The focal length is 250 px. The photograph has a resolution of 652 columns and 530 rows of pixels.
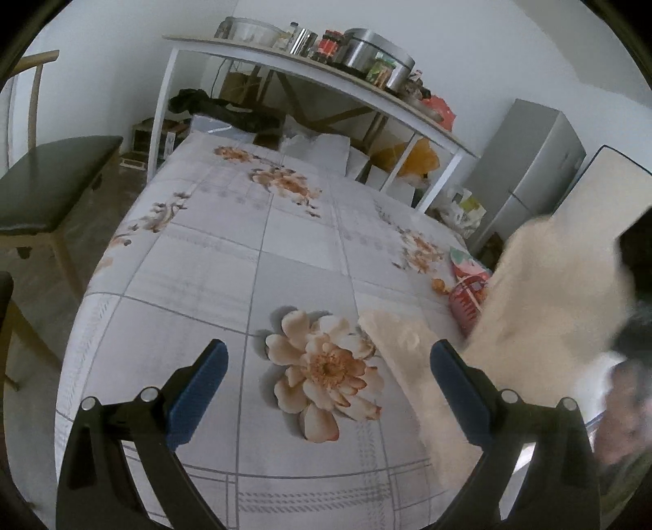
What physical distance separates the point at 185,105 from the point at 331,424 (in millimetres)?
1138

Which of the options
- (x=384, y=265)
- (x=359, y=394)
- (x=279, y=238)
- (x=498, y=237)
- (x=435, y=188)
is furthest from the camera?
(x=498, y=237)

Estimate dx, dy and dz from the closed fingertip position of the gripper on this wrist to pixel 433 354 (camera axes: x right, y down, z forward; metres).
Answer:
(0.048, 0.001, -0.032)

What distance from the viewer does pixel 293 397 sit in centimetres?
15.0

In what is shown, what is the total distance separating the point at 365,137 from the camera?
62.43 inches

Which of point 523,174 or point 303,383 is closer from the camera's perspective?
point 303,383

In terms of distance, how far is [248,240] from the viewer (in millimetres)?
245

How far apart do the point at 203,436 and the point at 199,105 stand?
1097mm

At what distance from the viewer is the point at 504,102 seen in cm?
142.7

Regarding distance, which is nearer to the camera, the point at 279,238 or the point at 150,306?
the point at 150,306

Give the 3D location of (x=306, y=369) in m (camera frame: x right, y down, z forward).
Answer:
(-0.014, 0.068, 0.170)

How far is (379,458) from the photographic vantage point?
0.446 feet

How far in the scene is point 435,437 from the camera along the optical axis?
160mm

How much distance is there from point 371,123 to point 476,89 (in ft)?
3.577

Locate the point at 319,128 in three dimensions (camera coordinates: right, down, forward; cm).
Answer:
(-4.5, -101.1, 152.9)

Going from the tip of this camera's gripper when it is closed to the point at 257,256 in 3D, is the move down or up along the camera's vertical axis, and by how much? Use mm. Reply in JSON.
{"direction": "up", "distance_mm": 52}

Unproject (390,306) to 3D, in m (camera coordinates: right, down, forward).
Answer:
(0.072, 0.036, 0.267)

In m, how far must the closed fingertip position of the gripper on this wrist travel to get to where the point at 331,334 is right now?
0.076

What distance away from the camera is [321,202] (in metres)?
0.390

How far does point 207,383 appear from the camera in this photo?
0.261ft

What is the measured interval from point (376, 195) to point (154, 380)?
545mm

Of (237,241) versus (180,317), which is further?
(237,241)

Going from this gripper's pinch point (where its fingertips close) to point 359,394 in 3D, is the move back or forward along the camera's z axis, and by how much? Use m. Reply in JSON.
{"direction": "forward", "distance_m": 0.041}

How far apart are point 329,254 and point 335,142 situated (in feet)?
3.797

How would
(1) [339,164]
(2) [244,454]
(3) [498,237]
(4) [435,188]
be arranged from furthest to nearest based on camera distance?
(3) [498,237] → (1) [339,164] → (4) [435,188] → (2) [244,454]

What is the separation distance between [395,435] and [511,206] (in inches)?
79.87

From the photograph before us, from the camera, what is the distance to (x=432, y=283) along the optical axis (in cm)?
34.0
